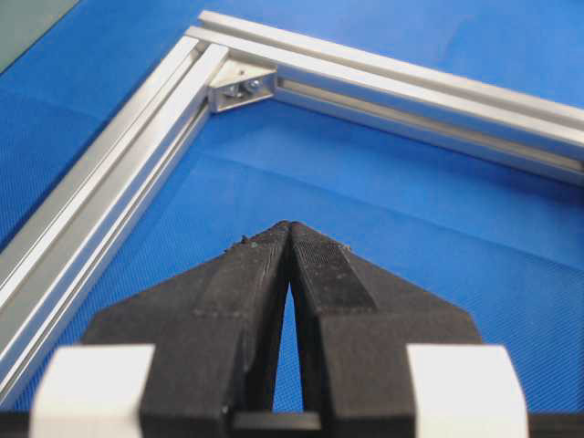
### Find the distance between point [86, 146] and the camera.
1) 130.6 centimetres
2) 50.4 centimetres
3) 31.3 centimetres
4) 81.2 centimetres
3

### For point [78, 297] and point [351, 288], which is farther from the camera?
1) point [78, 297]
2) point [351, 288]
1

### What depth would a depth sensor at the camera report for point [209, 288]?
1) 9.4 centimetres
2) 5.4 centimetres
1

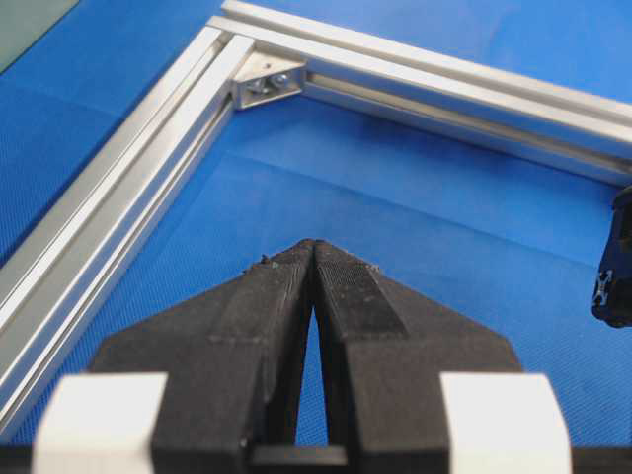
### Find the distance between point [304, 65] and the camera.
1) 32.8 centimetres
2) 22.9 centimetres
1

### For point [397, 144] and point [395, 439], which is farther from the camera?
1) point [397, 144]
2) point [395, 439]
1

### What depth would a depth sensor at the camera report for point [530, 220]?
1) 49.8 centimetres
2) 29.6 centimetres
2

